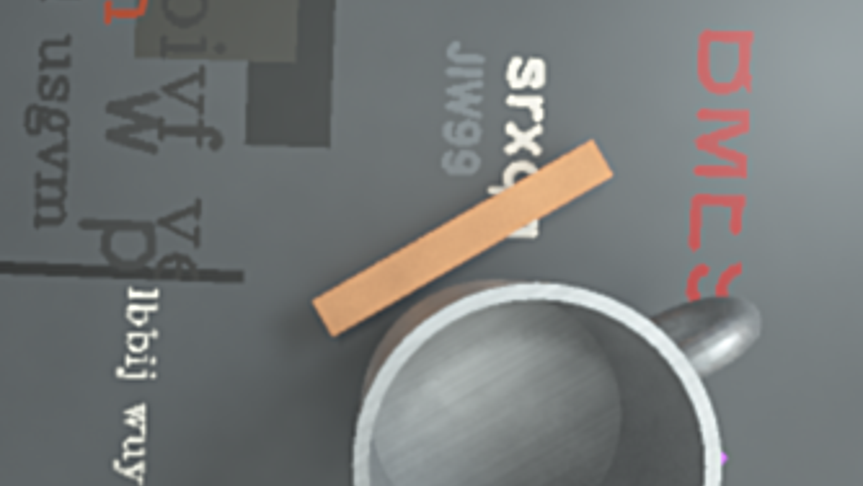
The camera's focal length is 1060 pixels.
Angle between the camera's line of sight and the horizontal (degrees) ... 87°
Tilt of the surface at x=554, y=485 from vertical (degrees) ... 90°
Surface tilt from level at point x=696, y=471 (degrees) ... 88°
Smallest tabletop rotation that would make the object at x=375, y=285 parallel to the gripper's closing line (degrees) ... 30°
